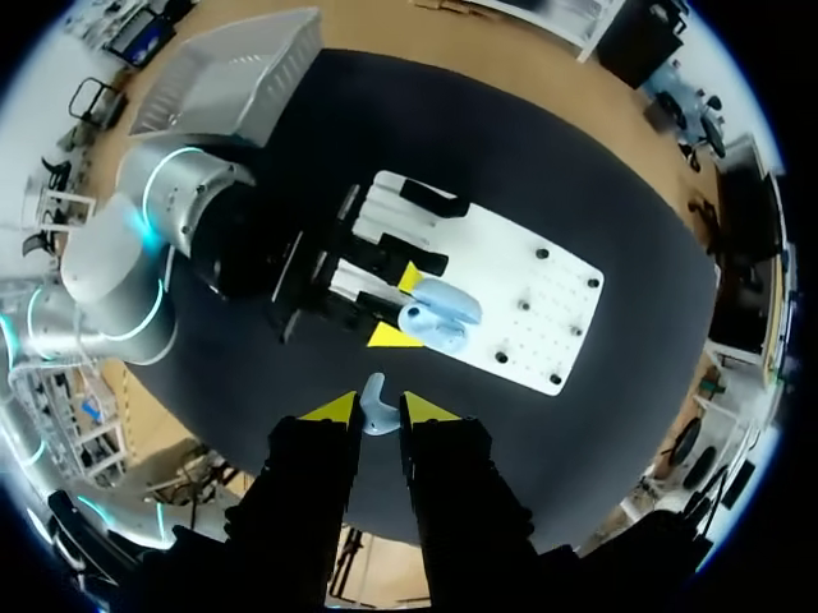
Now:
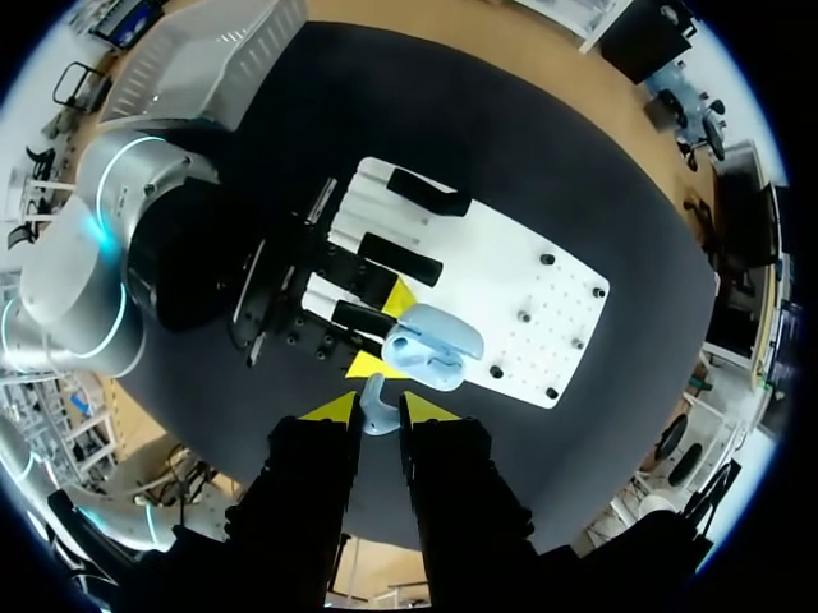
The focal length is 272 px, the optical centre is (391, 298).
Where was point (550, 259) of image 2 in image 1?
[544, 254]
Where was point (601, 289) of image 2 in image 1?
[596, 280]
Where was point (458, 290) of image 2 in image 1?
[462, 280]
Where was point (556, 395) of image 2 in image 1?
[560, 381]
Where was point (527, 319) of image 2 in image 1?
[526, 308]
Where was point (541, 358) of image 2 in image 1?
[542, 345]
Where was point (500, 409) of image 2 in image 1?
[505, 396]
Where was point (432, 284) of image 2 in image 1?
[440, 274]
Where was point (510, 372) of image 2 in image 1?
[514, 358]
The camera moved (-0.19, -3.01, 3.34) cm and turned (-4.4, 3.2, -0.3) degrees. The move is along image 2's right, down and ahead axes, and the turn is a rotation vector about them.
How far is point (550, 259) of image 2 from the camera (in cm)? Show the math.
Match in image 1: (544, 254)
Lens distortion: too large to triangulate
Depth by eye ≈ 22.4 cm
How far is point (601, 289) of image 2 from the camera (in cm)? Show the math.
Match in image 1: (596, 280)
Lens distortion: too large to triangulate
Depth by eye ≈ 22.2 cm
